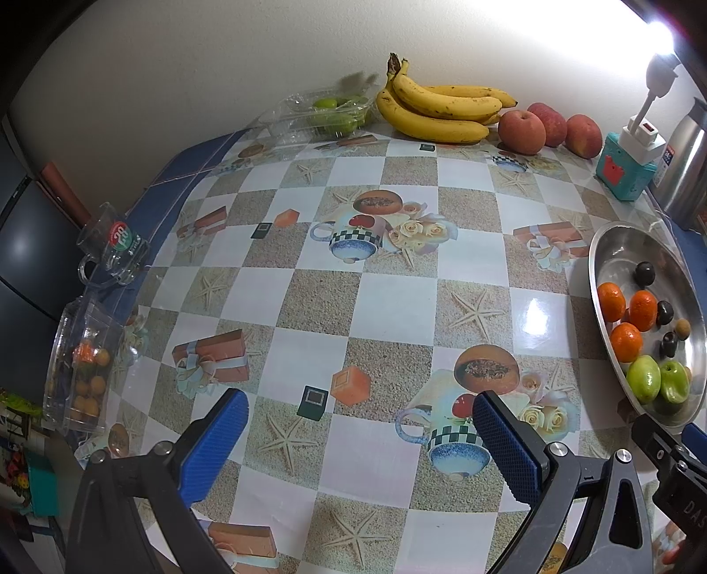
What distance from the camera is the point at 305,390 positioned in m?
0.20

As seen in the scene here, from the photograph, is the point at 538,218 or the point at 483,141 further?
the point at 483,141

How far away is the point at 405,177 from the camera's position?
288 mm

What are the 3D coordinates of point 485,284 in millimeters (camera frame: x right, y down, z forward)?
(111, -23, 216)

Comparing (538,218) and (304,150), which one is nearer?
(538,218)

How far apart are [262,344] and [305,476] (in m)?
0.12

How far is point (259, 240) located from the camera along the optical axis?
283 mm

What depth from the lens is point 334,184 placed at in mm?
303

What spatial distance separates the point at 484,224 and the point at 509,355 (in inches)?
5.33

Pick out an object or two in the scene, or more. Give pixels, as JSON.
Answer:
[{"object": "glass mug", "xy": [113, 247]}]

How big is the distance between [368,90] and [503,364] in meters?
0.48

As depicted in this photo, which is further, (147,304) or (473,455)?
(147,304)

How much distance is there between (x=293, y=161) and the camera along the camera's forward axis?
34.0 cm

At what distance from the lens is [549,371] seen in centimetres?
17.3

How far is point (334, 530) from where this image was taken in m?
0.15

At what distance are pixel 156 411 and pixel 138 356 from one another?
8.1cm

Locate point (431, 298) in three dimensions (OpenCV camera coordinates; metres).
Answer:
(0.061, -0.010, 0.219)

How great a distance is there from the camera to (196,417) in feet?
0.67
